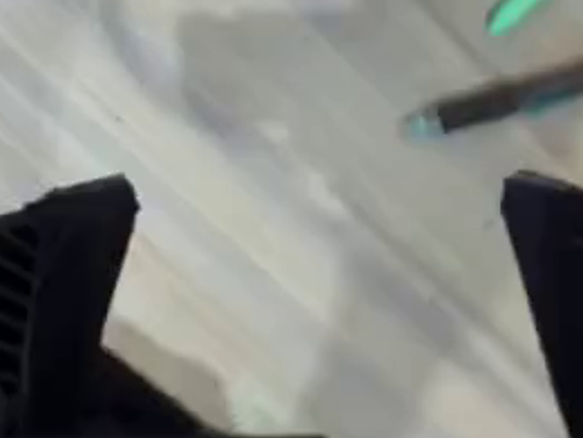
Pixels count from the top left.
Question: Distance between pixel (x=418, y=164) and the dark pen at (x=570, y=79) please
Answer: 0.078 m

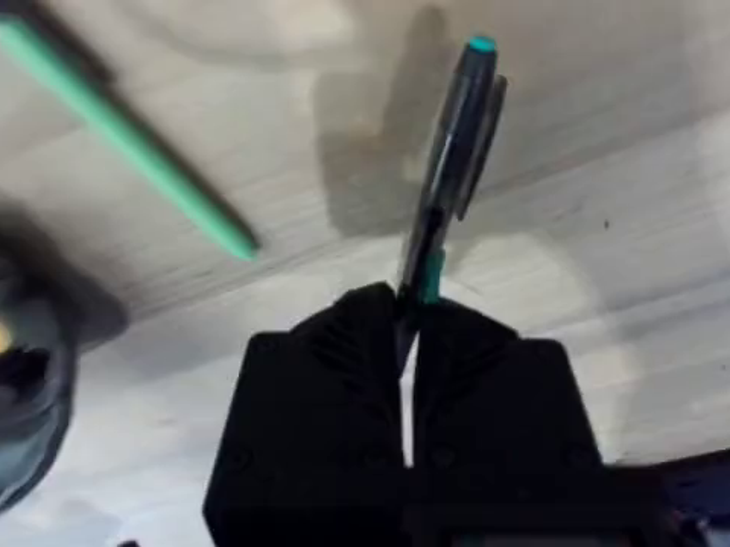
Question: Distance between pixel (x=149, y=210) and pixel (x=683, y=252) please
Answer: 0.227 m

